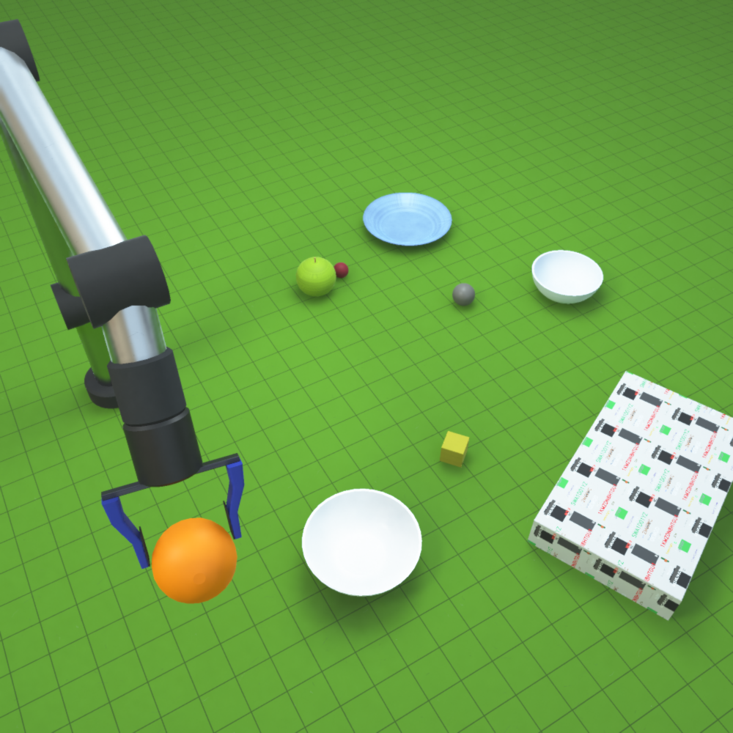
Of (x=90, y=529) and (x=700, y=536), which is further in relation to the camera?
(x=90, y=529)

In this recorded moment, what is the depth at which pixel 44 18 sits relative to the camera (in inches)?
84.14

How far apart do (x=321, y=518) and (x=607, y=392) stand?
50.7 cm

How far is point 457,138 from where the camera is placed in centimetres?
170.3

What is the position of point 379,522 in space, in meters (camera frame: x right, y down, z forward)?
(0.017, 0.212, 1.011)

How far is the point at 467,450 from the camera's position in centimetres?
110.4

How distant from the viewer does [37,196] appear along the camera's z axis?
0.910 m

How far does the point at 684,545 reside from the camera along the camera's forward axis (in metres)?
0.939

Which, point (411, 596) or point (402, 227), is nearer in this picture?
point (411, 596)

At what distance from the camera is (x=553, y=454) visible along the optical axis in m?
1.101

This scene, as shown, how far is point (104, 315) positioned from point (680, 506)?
75.4 cm

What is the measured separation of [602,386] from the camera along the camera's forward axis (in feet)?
3.913

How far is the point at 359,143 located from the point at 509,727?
125.6 cm

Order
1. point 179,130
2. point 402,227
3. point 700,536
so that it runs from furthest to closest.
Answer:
point 179,130 > point 402,227 > point 700,536

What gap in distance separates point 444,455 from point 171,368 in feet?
1.653

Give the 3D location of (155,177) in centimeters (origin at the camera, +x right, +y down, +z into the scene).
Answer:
(-45.0, -40.2, 159.0)

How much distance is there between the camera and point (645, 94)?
184.9cm

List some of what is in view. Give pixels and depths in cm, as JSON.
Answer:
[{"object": "cube", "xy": [454, 448], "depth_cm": 106.7}, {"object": "plate", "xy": [407, 218], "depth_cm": 148.8}]
